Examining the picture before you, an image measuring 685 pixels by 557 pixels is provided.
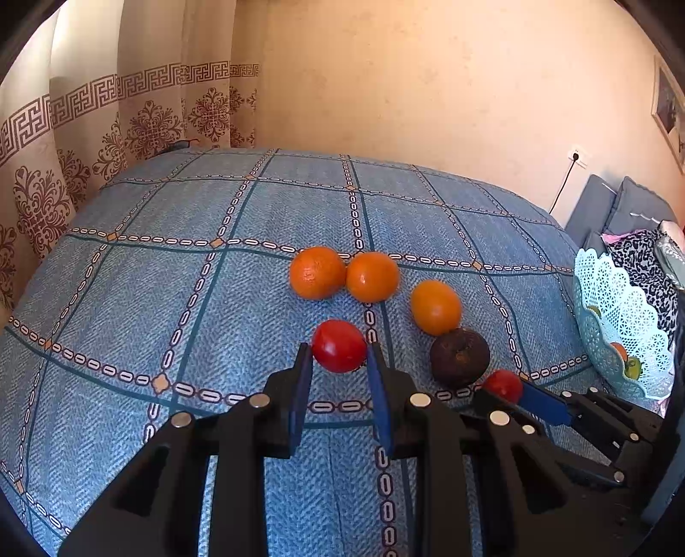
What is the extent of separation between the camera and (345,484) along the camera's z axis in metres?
0.105

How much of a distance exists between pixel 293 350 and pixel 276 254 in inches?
3.42

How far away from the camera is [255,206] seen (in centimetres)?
24.9

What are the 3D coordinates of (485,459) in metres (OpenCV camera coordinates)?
(0.042, 0.051, 0.055)

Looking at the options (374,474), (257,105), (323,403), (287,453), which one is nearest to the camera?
(287,453)

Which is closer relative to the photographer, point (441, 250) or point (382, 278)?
point (382, 278)

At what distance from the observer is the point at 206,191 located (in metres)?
0.260

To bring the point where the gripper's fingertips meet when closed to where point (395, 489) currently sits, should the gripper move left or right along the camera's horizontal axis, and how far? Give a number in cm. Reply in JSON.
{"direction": "right", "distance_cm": 3.0}

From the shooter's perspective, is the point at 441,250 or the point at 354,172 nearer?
the point at 441,250

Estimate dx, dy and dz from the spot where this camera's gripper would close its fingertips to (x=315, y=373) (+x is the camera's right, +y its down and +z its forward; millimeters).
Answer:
(-14, 18, 18)

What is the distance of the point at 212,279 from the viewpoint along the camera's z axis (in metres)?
0.179

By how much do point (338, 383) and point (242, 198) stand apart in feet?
0.695

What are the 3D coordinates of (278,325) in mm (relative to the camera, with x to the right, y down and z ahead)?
(-40, 27, 166)

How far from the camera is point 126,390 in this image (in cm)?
10.9

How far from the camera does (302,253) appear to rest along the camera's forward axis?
0.566 feet

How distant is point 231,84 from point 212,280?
90.6cm

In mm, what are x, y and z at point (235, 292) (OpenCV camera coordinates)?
(-73, 7, 175)

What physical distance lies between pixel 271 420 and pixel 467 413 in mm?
130

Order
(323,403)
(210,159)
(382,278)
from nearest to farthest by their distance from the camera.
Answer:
1. (323,403)
2. (382,278)
3. (210,159)

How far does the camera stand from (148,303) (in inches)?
6.07

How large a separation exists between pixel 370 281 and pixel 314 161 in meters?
0.280

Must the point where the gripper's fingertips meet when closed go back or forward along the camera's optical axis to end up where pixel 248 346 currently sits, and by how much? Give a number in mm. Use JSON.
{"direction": "forward", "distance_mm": 19}

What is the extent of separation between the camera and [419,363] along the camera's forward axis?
0.531 feet

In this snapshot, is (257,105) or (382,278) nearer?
(382,278)

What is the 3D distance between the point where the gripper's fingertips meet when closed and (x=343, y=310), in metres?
0.057

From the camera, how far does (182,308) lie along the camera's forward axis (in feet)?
0.517

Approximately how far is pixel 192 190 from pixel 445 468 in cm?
32.7
